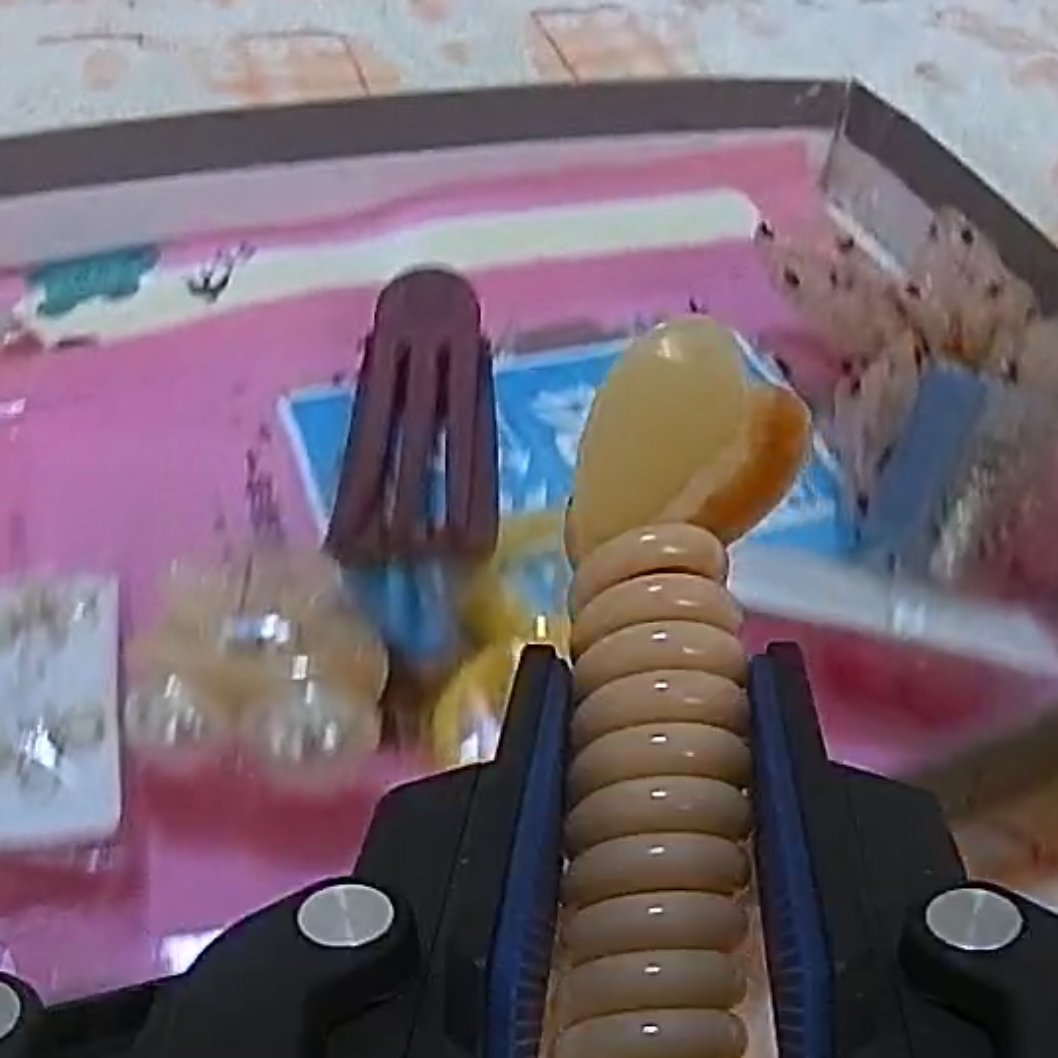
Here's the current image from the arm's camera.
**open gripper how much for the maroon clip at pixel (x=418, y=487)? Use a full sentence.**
The real-world width of the maroon clip at pixel (x=418, y=487) is close to 1.2 inches.

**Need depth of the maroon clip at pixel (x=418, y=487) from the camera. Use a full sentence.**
The camera is separated from the maroon clip at pixel (x=418, y=487) by 9.4 inches.

